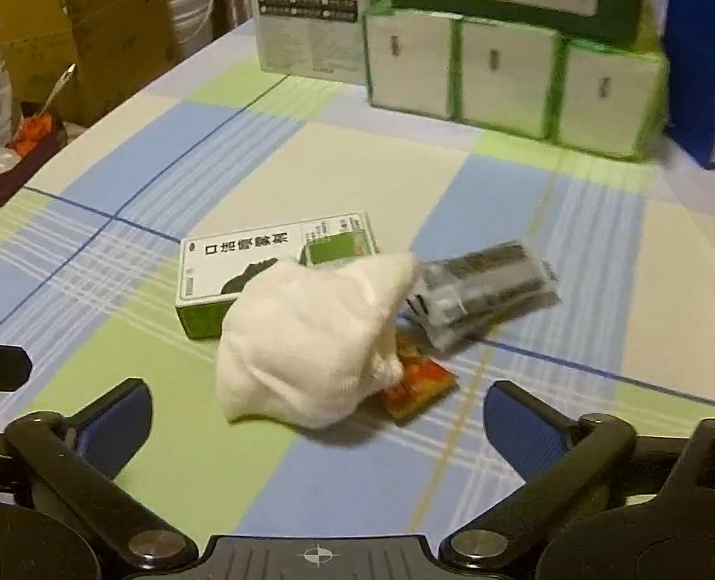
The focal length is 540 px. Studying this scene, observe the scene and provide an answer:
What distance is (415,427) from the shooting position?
0.864 feet

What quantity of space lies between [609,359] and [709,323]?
0.265 feet

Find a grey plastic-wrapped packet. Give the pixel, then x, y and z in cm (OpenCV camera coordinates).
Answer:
[481, 294], at (6.7, 0.3, 29.2)

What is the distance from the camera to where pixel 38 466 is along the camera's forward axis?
69 mm

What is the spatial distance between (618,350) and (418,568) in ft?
0.885

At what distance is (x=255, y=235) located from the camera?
321 mm

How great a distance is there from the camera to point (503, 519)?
6.6cm

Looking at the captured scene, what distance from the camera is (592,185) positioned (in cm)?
38.9

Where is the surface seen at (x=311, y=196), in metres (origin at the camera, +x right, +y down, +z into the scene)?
(-0.033, -0.068, 0.395)

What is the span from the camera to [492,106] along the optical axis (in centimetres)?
43.0

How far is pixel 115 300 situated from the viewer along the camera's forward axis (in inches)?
13.00

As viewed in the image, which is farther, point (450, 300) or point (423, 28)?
point (423, 28)

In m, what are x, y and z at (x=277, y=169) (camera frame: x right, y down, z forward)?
(-0.062, -0.094, 0.420)

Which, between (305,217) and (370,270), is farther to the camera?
(305,217)

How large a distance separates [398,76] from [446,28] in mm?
66

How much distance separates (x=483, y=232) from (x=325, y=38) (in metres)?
0.265

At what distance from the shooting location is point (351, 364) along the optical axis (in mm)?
233

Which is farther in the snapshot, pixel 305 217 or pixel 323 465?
pixel 305 217
